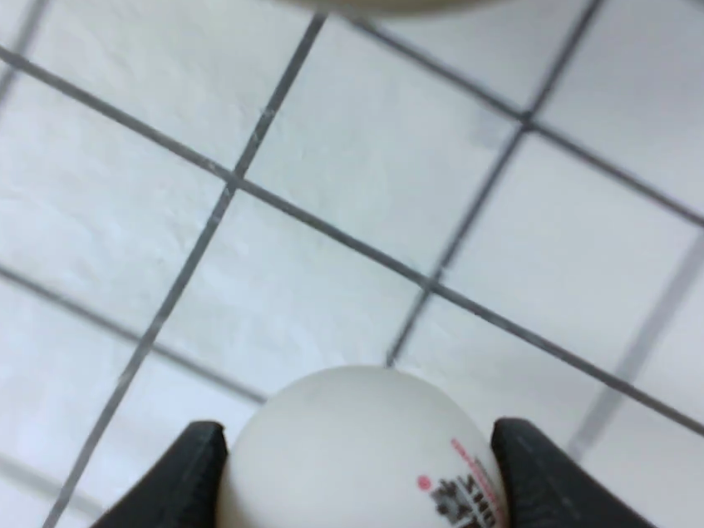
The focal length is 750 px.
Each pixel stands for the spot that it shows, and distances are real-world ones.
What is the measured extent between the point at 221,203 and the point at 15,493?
0.229 ft

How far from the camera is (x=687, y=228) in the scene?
0.505 ft

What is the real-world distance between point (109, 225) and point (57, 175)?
0.042ft

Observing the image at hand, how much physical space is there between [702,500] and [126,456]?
0.121m

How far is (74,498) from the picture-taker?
147mm

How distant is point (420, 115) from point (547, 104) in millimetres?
25

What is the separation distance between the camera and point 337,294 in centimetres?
14.8

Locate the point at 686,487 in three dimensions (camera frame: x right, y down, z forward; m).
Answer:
(0.071, 0.047, 0.161)

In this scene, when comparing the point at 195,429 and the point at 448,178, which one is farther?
the point at 448,178

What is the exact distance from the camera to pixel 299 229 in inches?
5.71

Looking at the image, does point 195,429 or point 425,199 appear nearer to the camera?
point 195,429

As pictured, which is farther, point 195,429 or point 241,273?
point 241,273

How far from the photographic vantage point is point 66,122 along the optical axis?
5.41 inches

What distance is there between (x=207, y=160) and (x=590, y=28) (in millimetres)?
77

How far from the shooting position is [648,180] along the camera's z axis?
152mm

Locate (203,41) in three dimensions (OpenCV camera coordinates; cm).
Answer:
(-2.7, -4.1, 13.8)

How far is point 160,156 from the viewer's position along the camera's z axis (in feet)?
0.459

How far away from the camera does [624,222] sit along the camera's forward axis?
152 mm

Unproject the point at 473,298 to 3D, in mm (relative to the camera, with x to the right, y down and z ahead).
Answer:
(24, 7, 151)

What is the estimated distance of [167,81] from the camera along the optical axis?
0.138m
